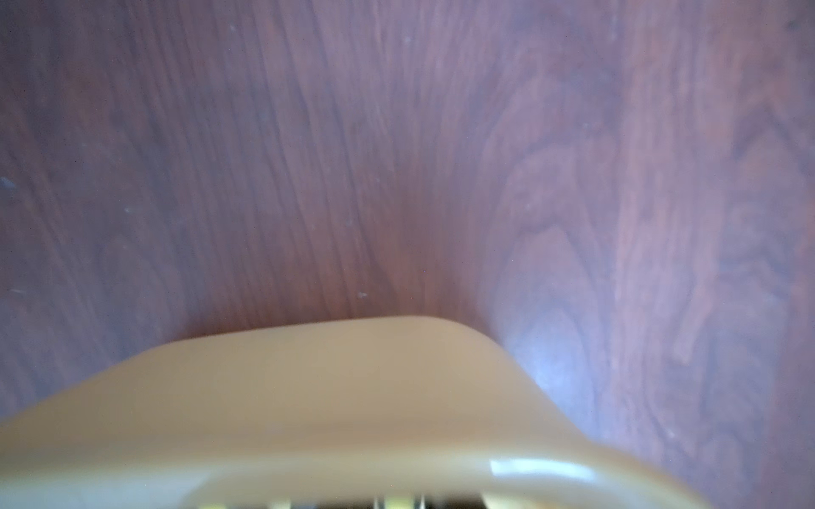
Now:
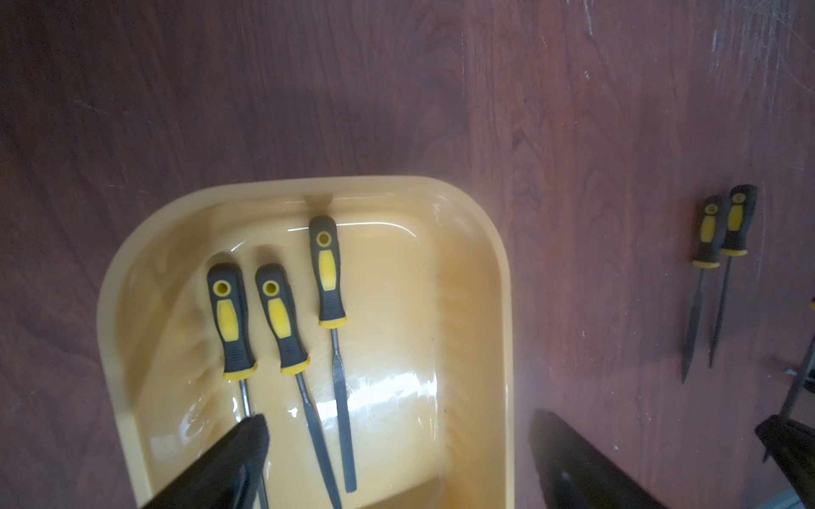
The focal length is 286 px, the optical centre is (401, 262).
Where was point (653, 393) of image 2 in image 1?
out of view
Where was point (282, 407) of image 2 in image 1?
out of view
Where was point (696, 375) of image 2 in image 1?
out of view
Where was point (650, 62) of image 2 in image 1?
out of view
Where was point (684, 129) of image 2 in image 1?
out of view
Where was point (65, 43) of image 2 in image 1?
out of view
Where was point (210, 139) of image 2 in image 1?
[98, 197]
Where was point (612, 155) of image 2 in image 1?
out of view
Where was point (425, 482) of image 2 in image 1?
out of view
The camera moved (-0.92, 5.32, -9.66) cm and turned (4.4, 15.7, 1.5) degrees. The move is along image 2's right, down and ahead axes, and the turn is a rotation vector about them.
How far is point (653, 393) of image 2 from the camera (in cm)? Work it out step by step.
Match in image 1: out of view, so can't triangulate
Depth ≈ 28.5 cm
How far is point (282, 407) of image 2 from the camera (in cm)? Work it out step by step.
Match in image 1: out of view, so can't triangulate
Depth ≈ 18.3 cm
